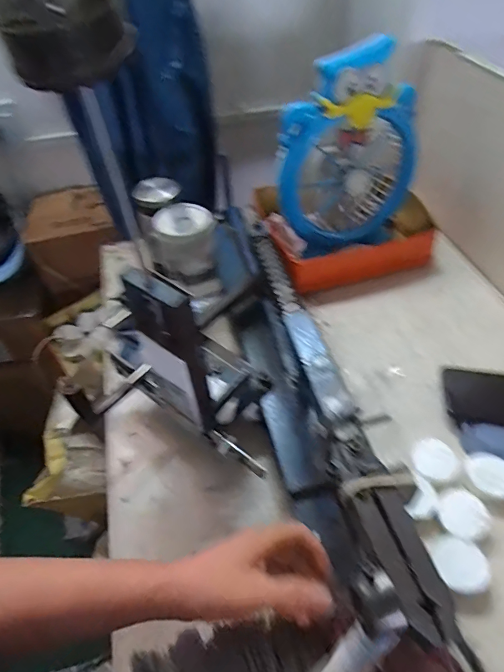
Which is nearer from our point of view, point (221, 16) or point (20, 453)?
point (221, 16)

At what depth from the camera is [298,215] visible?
2.336 feet

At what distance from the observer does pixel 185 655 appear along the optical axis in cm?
37.7

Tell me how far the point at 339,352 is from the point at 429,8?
66.4cm

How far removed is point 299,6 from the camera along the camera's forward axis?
91.0 centimetres

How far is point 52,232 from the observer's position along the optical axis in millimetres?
963

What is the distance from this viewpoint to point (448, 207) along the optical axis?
2.382 ft

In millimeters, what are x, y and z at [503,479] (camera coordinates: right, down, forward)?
(267, 152, 461)

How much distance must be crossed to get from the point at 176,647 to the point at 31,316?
0.830 metres

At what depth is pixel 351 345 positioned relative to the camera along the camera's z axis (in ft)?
2.075

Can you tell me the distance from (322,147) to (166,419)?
45.7 centimetres

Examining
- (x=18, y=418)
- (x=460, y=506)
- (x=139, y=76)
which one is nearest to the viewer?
(x=460, y=506)

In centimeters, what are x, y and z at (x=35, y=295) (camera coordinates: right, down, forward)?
(-49.9, -9.3, 100.3)

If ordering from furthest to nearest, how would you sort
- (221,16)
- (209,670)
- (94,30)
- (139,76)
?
(221,16)
(139,76)
(209,670)
(94,30)

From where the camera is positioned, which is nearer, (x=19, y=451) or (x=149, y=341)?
(x=149, y=341)

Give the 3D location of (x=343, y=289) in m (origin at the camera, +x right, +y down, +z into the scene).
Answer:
(0.147, -0.075, 0.699)

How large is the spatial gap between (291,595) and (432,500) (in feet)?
0.685

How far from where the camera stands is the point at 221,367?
20.18 inches

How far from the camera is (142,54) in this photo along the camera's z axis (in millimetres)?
646

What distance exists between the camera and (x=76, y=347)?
0.984 m

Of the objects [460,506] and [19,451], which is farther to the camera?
[19,451]

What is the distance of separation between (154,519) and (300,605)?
0.684 feet

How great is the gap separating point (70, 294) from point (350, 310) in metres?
0.692
